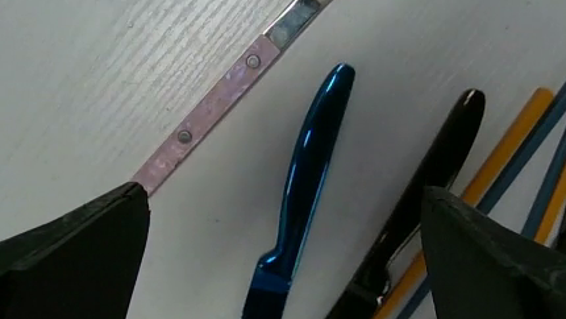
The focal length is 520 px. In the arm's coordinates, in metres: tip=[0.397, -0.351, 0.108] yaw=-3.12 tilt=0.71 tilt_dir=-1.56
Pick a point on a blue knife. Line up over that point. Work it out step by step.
Blue knife: pixel (317, 136)
Going straight down, the gripper lands at: (289, 139)
Error right in the picture ~ 0.013 m
Error up in the picture ~ 0.002 m
Picture right, in the arm's axes = (cos(yaw), sin(yaw)) = (cos(-3.12), sin(-3.12)) = (-1.000, -0.022)
Picture up, in the arm's axes = (-sin(yaw), cos(yaw)) = (0.022, -1.000)
Move = error right * picture right + error up * picture up = 0.013 * (-1.000, -0.022) + 0.002 * (0.022, -1.000) = (-0.013, -0.002) m
New position = tip + move = (0.397, -0.351) + (-0.013, -0.002) = (0.384, -0.353) m
Distance to move = sqrt((-0.013)**2 + (-0.002)**2) = 0.013 m
Already lined up (within 0.02 m)? 0.013 < 0.02, so yes
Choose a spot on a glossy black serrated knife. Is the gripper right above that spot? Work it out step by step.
Glossy black serrated knife: pixel (367, 288)
Going straight down, the gripper lands at: (289, 139)
Error right in the picture ~ 0.038 m
Error up in the picture ~ -0.075 m
Picture right, in the arm's axes = (cos(yaw), sin(yaw)) = (cos(-3.12), sin(-3.12)) = (-1.000, -0.022)
Picture up, in the arm's axes = (-sin(yaw), cos(yaw)) = (0.022, -1.000)
Move = error right * picture right + error up * picture up = 0.038 * (-1.000, -0.022) + (-0.075) * (0.022, -1.000) = (-0.040, 0.074) m
New position = tip + move = (0.397, -0.351) + (-0.040, 0.074) = (0.357, -0.277) m
Distance to move = sqrt((-0.040)**2 + 0.074**2) = 0.084 m
Lined up (within 0.02 m)? 0.084 >= 0.02, so no
